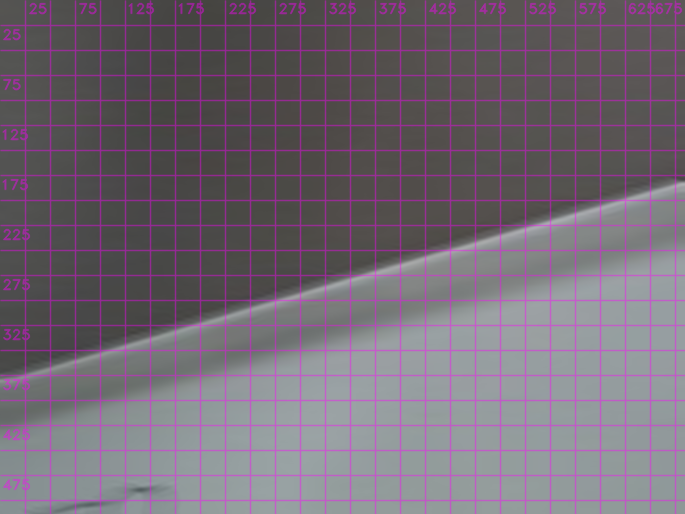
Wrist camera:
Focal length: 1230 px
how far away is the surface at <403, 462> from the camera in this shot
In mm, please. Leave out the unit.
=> 296
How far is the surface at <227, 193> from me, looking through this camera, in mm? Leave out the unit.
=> 341
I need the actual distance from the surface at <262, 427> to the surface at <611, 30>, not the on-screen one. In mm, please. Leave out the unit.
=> 131
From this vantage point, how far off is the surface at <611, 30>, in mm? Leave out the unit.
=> 312
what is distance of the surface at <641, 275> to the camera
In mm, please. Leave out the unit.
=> 288
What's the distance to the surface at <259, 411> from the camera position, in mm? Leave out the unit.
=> 315
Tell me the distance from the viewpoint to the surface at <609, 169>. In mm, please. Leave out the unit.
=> 301
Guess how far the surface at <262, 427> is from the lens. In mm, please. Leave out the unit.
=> 313
